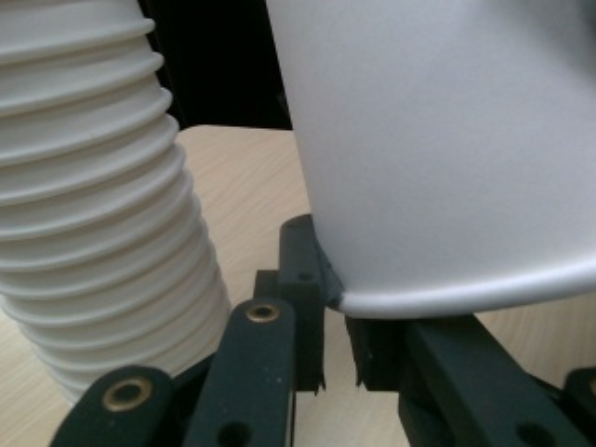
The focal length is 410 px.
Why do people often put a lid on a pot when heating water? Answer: A lid keeps heat and steam in, so the water boils sooner.
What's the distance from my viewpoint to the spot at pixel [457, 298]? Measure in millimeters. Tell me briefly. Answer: It's about 68 mm away.
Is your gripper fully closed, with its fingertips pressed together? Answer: No, there is a gap between the fingertips.
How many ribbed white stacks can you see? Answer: Just one.
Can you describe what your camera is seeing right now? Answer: My dark gripper fingers are at the rim of a smooth white cup-like object, with a stack of ribbed white rims to the left, above a light wood-grain surface.
